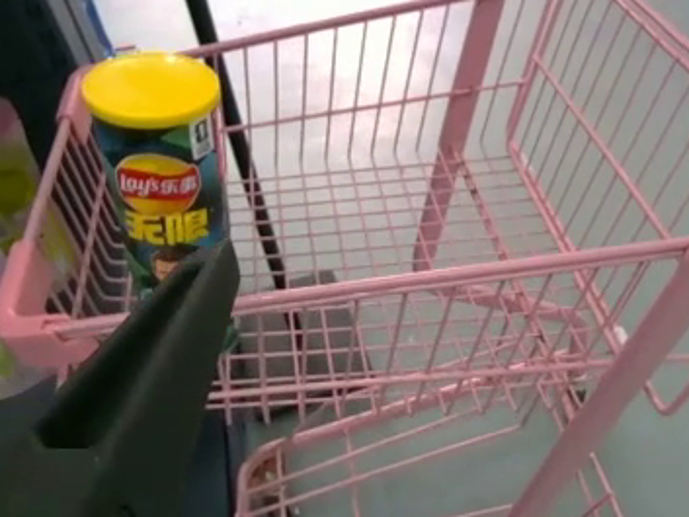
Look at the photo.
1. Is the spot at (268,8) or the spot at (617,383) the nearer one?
The spot at (617,383).
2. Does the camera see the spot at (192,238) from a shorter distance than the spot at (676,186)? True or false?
True.
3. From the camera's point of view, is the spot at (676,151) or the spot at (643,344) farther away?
The spot at (676,151).
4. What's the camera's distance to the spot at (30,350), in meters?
Approx. 0.357 m.
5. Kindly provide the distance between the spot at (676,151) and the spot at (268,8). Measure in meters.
Approx. 1.451 m.
